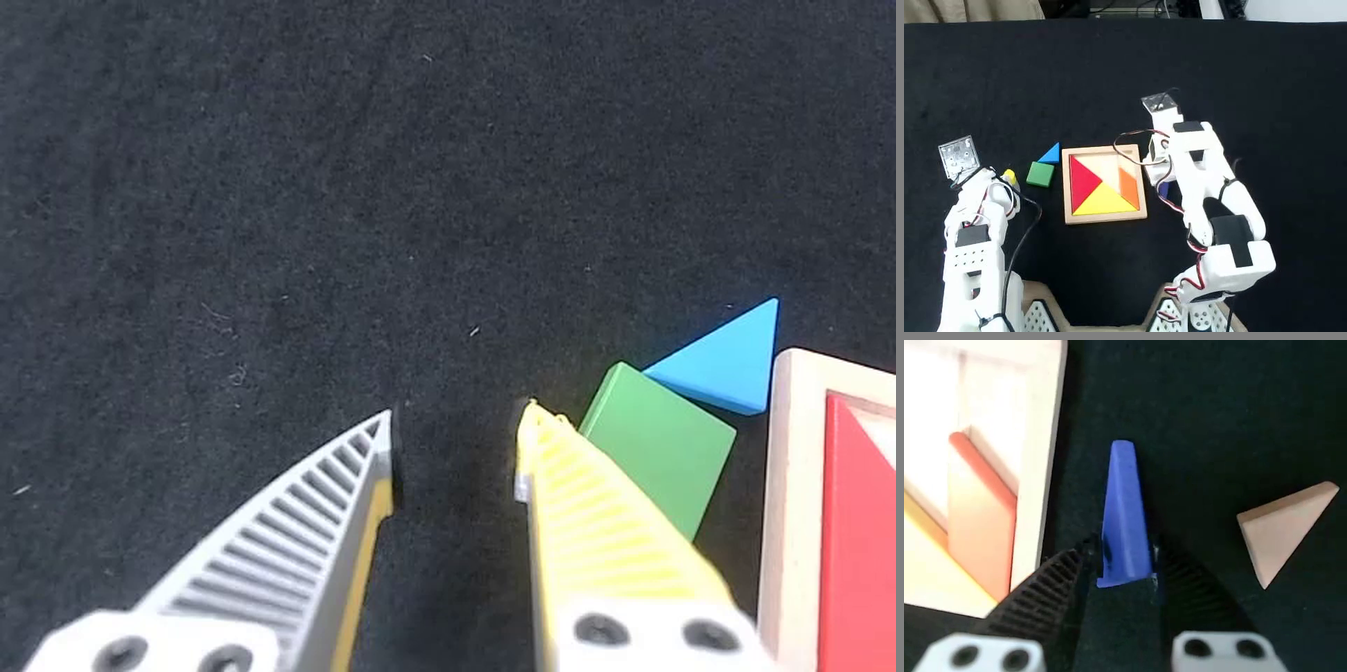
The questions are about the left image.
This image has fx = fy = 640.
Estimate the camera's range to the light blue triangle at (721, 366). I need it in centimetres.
17.2 centimetres
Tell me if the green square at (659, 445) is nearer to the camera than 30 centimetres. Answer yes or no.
yes
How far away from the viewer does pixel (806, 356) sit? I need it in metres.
0.175 metres
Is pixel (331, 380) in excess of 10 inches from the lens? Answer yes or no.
no
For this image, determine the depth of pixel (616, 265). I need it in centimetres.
18.5 centimetres
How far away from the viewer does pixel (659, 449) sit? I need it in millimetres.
158 millimetres
